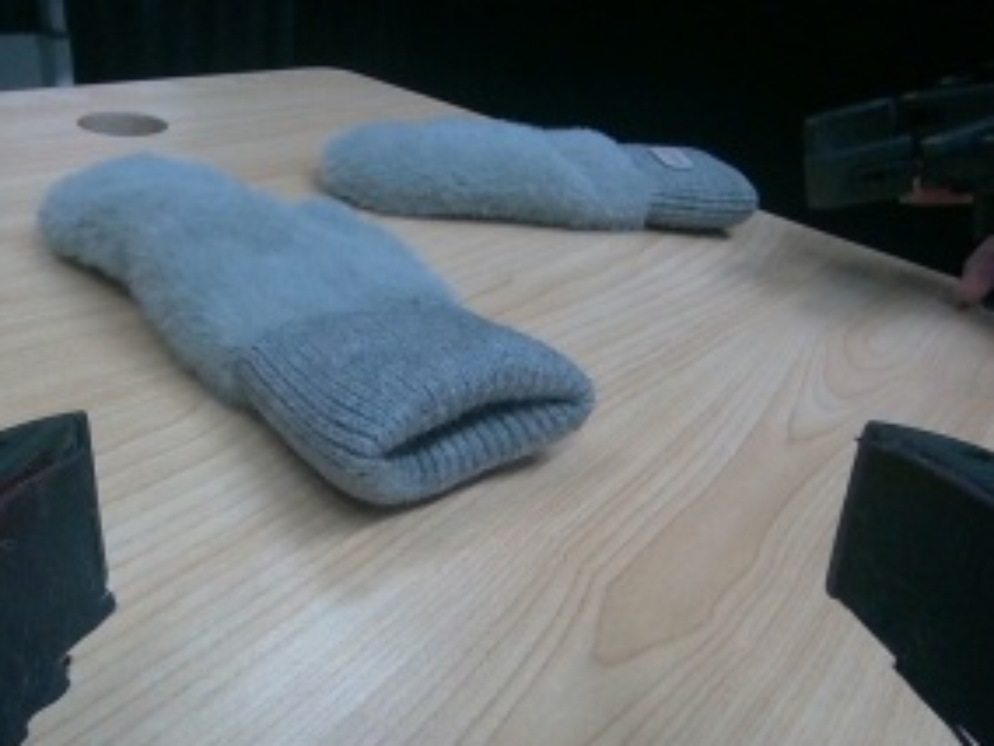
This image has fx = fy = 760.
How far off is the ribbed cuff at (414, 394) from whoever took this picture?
Estimated at 19.3 centimetres.

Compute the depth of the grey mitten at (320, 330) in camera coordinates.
The camera is 21.1 centimetres from the grey mitten at (320, 330).

